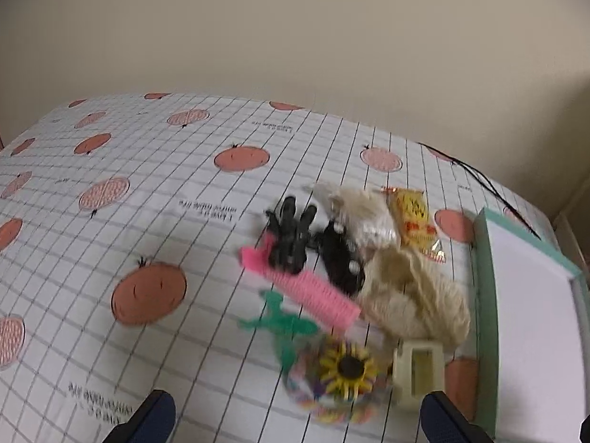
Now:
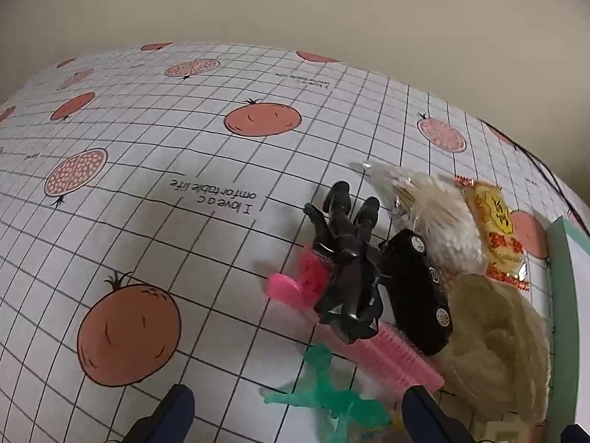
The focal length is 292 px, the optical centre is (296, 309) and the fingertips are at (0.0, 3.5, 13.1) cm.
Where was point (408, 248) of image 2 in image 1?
[332, 231]
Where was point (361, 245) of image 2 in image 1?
[297, 228]
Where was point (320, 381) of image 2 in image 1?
[275, 312]
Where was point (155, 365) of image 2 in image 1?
[167, 310]
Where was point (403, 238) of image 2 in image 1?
[329, 226]
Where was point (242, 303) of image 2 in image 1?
[226, 273]
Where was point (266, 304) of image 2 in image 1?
[241, 273]
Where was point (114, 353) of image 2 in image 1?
[139, 305]
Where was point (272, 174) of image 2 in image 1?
[247, 196]
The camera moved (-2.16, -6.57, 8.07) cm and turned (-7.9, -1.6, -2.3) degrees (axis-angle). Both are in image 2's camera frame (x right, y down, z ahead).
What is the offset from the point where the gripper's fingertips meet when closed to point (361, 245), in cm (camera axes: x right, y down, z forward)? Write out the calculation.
Same point in image 1: (297, 228)
Lens distortion: small
Corrected for the turn = (297, 228) rotated by (7.9, 1.6, 2.3) degrees = (310, 183)
Parallax in y = 183 − 245 = -62 px
Pixels from centre = 183 − 309 = -126 px
Depth = (focal length × move down − pixels from centre × move ahead) / parallax = (292 × (-6.57) − (-126) × 8.07) / (-62) = (-1918.44 − (-1016.82)) / (-62) = -901.62 / (-62) = 14.5 cm
Right of the camera ≈ 3.4 cm
Down from the camera ≈ -3.3 cm
From the fingertips = (right, down, depth) − fingertips = (3.4, -3.3, 14.5) − (0.0, 3.5, 13.1) = (3.4, -6.8, 1.4) cm
Would the fingertips close on that exact spot? no
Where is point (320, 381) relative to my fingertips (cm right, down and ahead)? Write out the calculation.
Same point in image 1: (275, 312)
Lens distortion: small
Corrected for the turn = (275, 312) rotated by (7.9, 1.6, 2.3) degrees = (284, 271)
Parallax in y = 271 − 381 = -110 px
Pixels from centre = 271 − 309 = -38 px
Depth = (focal length × move down − pixels from centre × move ahead) / parallax = (292 × (-6.57) − (-38) × 8.07) / (-110) = (-1918.44 − (-306.66)) / (-110) = -1611.78 / (-110) = 14.7 cm
Right of the camera = (x − centre x) × depth / focal length = (320 − 296) × 14.7 / 292 = 1.2 cm
Down from the camera = (y − centre y) × depth / focal length = (381 − 309) × 14.7 / 292 = 3.6 cm
From the fingertips = (right, down, depth) − fingertips = (1.2, 3.6, 14.7) − (0.0, 3.5, 13.1) = (1.2, 0.1, 1.6) cm
Would the fingertips close on that exact spot? maybe
